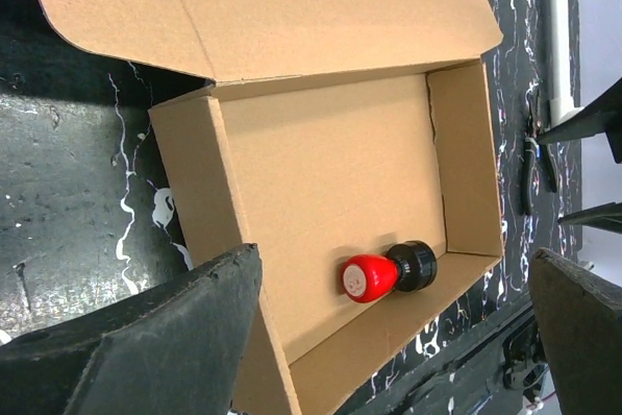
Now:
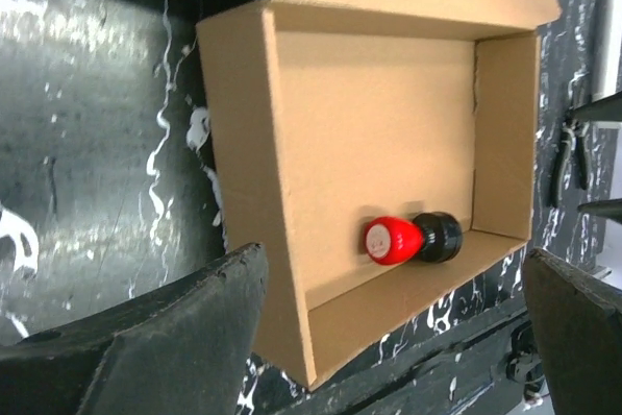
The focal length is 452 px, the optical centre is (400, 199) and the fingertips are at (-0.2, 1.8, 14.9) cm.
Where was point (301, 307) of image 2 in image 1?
[282, 365]
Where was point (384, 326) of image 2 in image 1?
[371, 366]
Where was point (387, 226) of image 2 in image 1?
[360, 265]
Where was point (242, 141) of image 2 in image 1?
[206, 211]
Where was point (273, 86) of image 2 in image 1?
[226, 160]
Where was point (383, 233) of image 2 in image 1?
[358, 271]
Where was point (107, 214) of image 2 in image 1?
[83, 306]
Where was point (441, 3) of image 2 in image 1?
[380, 54]
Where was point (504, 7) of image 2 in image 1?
[445, 44]
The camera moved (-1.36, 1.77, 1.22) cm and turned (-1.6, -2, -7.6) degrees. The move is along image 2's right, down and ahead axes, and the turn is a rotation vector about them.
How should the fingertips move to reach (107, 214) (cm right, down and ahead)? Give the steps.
In image 1: (83, 306)
Lens distortion: small
Corrected for the turn = (83, 306) rotated by (1.6, 2, 7.6) degrees = (97, 250)
Parallax in y = 250 - 214 = 36 px
Pixels from centre = 250 - 199 = 51 px
Depth = (focal length · move down - pixels from centre · move ahead) / parallax = (452 · 1.77 - 51 · 1.22) / 36 = (800.04 - 62.22) / 36 = 737.82 / 36 = 20.5 cm
Right of the camera = (x - centre x) · depth / focal length = (107 - 400) · 20.5 / 452 = -13.3 cm
Down from the camera = (y - centre y) · depth / focal length = (214 - 199) · 20.5 / 452 = 0.7 cm
Offset = (right, down, depth) - fingertips = (-13.3, 0.7, 20.5) - (-0.2, 1.8, 14.9) = (-13.1, -1.1, 5.6) cm
If I closed now, would that point be between the fingertips? no
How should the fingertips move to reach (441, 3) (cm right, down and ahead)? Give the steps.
In image 1: (380, 54)
Lens distortion: small
Corrected for the turn = (380, 54) rotated by (1.6, 2, 7.6) degrees = (416, 40)
Parallax in y = 40 - 3 = 37 px
Pixels from centre = 40 - 199 = -159 px
Depth = (focal length · move down - pixels from centre · move ahead) / parallax = (452 · 1.77 - (-159) · 1.22) / 37 = (800.04 - (-193.98)) / 37 = 994.02 / 37 = 26.9 cm
Right of the camera = (x - centre x) · depth / focal length = (441 - 400) · 26.9 / 452 = 2.4 cm
Down from the camera = (y - centre y) · depth / focal length = (3 - 199) · 26.9 / 452 = -11.7 cm
Offset = (right, down, depth) - fingertips = (2.4, -11.7, 26.9) - (-0.2, 1.8, 14.9) = (2.6, -13.5, 12.0) cm
If I closed now, would that point be between the fingertips? no
